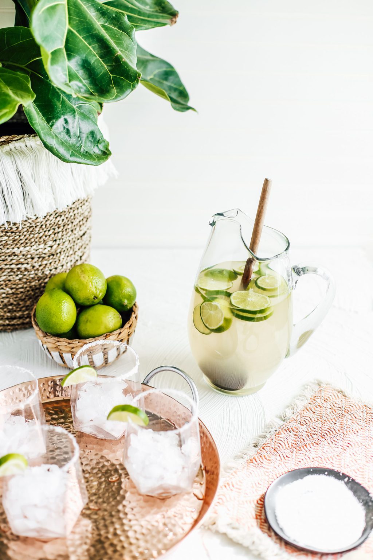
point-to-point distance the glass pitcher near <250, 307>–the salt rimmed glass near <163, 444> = 0.214 m
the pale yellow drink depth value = 0.951 m
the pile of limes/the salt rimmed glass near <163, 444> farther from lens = the pile of limes
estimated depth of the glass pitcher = 0.937 m
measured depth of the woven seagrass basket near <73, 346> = 1.029 m
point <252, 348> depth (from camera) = 0.961 m
